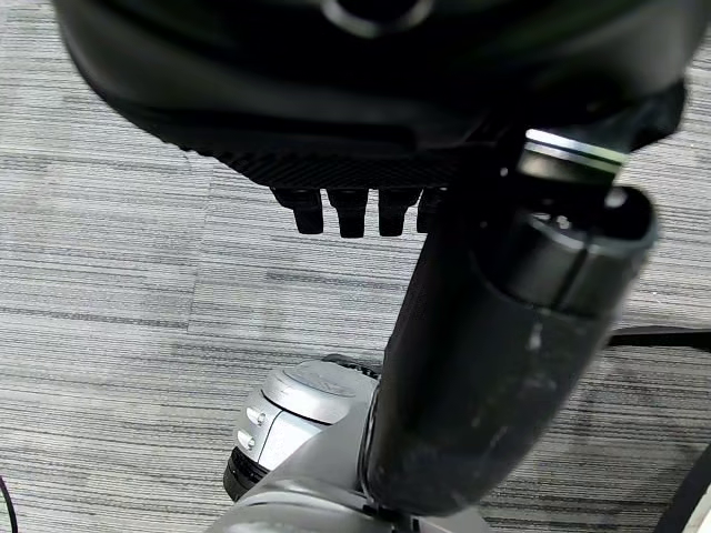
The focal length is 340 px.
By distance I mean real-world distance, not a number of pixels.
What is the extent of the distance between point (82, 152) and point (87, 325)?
333mm

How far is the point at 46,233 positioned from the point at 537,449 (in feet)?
3.217

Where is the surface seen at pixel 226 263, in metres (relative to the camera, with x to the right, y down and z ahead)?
(-0.273, -0.033, 0.623)

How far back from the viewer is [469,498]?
76 millimetres

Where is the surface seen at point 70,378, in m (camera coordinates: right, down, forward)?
(-0.536, 0.171, 0.593)

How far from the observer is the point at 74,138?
646mm

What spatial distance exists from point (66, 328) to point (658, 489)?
43.34 inches

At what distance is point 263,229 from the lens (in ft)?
2.085

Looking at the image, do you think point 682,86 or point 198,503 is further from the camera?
point 198,503

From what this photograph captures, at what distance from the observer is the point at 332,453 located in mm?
151

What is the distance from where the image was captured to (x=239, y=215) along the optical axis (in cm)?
63.8

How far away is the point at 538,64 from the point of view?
0.043m

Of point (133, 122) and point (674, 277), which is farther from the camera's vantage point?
point (674, 277)

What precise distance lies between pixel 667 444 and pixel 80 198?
46.39 inches

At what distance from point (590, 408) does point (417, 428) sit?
0.706 metres

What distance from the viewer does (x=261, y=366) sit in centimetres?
59.9

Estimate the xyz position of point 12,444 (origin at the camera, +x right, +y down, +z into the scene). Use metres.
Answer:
(-0.634, 0.286, 0.576)

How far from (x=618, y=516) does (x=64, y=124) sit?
1.262 m

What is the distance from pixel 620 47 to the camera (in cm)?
4.1

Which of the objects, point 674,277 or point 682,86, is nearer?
point 682,86

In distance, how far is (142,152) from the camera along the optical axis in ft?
2.130
